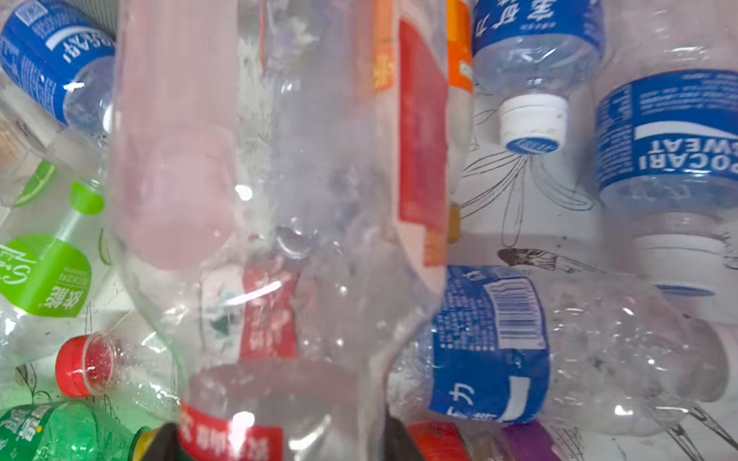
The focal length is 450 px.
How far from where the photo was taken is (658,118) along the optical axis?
0.23 m

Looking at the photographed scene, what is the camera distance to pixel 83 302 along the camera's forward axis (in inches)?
10.21

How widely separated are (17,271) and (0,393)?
77mm

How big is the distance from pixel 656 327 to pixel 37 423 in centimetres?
29.5

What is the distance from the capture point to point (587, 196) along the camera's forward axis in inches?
11.26

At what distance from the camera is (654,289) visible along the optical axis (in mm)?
229

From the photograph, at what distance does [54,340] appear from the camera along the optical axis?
248 mm

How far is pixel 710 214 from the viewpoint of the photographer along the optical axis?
239mm

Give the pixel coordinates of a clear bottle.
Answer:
(274,148)

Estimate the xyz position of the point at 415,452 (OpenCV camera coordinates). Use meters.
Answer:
(0.007, 0.037, 0.088)

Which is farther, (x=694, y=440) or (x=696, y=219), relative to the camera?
(x=694, y=440)

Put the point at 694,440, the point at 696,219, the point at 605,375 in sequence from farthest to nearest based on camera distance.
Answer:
the point at 694,440, the point at 696,219, the point at 605,375

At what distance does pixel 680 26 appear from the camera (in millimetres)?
245

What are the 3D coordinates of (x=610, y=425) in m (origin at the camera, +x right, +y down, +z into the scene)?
(0.099, 0.076, 0.224)

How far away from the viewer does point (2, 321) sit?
220mm

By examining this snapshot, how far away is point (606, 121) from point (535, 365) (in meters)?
0.12

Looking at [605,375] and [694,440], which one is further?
[694,440]

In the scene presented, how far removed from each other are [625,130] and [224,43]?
0.22m
